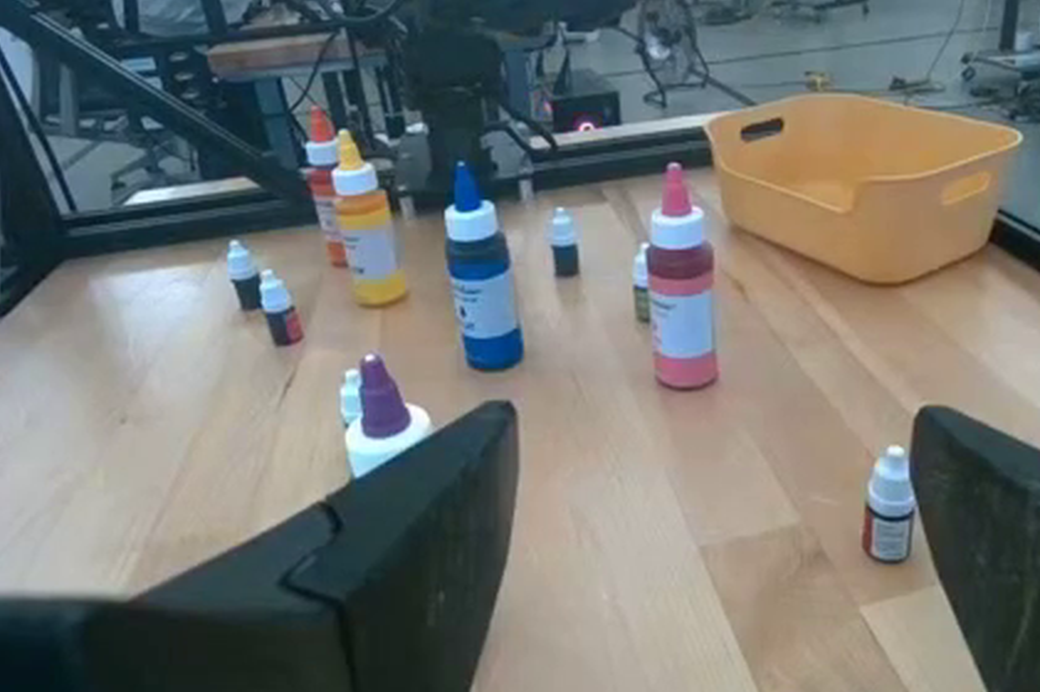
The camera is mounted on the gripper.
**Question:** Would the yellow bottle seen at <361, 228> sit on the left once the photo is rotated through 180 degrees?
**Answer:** No

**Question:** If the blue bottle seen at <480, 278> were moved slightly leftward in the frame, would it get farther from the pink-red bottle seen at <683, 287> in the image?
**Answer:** Yes

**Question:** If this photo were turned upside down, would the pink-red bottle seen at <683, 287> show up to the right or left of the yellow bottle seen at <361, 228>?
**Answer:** Left

